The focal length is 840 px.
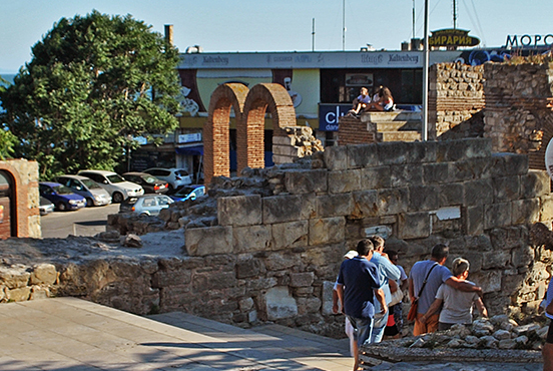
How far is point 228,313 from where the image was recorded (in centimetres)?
1056

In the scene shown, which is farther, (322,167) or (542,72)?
(542,72)

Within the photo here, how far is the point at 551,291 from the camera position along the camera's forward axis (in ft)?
21.9

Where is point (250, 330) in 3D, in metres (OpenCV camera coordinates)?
(-0.31, 1.68, 9.89)

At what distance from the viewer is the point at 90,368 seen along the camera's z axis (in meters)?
7.14

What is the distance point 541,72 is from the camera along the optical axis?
63.7 ft

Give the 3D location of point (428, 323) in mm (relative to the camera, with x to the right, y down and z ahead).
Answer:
(1552, 1417, 8983)

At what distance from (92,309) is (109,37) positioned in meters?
30.6

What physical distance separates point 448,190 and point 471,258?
117cm

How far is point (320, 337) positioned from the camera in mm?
10061

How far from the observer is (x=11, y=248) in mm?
10489

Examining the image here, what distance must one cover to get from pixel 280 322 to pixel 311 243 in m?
1.10

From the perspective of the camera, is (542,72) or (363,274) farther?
(542,72)

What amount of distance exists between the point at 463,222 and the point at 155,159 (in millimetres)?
32636

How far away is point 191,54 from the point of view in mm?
47200

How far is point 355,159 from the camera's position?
37.4 ft

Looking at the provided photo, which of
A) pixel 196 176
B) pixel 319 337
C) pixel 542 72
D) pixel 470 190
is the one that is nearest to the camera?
pixel 319 337

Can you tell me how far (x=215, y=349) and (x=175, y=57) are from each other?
34426 mm

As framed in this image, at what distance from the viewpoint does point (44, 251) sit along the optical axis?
10535mm

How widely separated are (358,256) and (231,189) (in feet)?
12.0

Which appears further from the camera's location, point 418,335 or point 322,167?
point 322,167

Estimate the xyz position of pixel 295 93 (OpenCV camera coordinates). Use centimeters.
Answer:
(101, -506, 4652)

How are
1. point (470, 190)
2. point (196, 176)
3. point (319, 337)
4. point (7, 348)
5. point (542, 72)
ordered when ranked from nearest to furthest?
point (7, 348)
point (319, 337)
point (470, 190)
point (542, 72)
point (196, 176)
